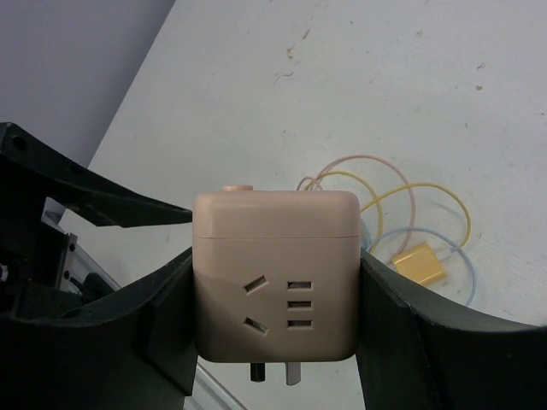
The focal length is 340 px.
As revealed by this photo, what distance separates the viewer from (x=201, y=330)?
11.0cm

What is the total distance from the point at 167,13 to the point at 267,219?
0.70 meters

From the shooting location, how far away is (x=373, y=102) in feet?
1.45

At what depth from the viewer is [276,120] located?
49.7cm

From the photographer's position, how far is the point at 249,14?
21.96 inches

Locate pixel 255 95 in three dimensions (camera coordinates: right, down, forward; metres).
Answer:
(-0.038, -0.179, 0.521)

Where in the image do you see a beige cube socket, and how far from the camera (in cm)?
(275, 283), 10.8 cm

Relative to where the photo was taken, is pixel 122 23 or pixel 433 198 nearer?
pixel 433 198

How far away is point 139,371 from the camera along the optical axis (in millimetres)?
75

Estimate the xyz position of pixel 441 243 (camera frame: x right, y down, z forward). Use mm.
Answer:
(182, 37, 379)

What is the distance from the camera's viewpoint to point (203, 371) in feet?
1.54

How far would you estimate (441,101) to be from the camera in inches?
16.01

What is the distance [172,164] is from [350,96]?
1.013ft

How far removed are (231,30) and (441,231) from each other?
0.46m

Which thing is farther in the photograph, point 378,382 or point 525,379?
point 378,382

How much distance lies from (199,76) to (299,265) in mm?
551

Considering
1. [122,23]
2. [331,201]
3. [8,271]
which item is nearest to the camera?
[331,201]

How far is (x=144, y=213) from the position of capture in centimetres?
23.1
